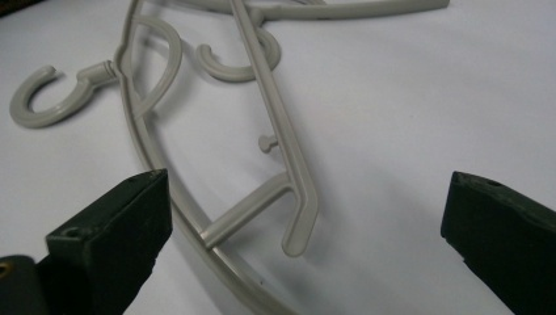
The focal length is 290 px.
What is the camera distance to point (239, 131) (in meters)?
0.186

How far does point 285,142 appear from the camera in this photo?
0.567 feet

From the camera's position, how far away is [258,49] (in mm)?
219

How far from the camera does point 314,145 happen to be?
175 millimetres

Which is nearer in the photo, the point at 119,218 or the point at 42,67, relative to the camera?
the point at 119,218

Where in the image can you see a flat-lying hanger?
[289,177]

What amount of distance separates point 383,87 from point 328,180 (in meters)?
0.086

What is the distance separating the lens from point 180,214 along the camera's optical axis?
15.2 centimetres

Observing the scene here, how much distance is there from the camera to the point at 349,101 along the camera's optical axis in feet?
0.635

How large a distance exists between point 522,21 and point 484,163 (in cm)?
15.6

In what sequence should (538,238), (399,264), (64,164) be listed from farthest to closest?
(64,164)
(399,264)
(538,238)

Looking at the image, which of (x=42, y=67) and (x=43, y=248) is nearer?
(x=43, y=248)

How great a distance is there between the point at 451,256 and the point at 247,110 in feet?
0.470

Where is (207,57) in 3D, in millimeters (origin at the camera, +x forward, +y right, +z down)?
(220, -54, -77)

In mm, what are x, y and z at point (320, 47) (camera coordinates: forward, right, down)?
(230, 35, -88)

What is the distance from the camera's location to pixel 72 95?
0.206m

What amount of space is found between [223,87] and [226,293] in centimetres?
14.1

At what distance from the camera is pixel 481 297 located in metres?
0.121
